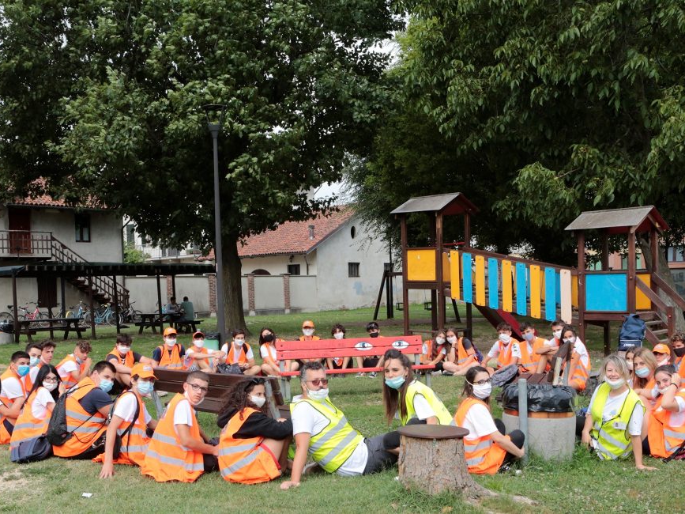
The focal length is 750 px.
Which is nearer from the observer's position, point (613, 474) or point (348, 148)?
point (613, 474)

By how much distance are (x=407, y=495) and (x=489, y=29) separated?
14.0m

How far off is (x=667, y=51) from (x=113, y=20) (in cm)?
1250

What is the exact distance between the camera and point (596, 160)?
653 inches

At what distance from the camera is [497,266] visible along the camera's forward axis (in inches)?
641

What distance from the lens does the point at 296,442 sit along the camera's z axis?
6138 millimetres

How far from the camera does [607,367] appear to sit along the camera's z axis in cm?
653

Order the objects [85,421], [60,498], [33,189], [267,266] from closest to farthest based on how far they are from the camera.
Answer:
1. [60,498]
2. [85,421]
3. [33,189]
4. [267,266]

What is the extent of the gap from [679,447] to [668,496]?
1.29m

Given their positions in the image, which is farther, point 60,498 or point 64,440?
point 64,440

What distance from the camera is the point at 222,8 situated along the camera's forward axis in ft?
54.5

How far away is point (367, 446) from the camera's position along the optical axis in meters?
6.50

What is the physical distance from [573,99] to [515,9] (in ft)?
8.11

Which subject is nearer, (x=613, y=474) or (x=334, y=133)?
(x=613, y=474)

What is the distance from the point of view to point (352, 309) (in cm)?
4069

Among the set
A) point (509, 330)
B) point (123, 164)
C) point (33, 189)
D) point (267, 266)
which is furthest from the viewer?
point (267, 266)

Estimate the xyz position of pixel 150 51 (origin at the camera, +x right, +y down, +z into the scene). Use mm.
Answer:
(-4506, -4831, 17512)

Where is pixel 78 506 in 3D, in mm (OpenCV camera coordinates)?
(-2046, 1933, 5787)

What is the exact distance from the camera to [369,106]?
17967 mm

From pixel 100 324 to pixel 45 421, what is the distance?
70.9 feet

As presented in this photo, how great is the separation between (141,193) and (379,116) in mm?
6317

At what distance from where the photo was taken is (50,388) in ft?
25.5

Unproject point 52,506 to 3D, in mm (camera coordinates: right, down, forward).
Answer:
(-2264, 1946, 5826)
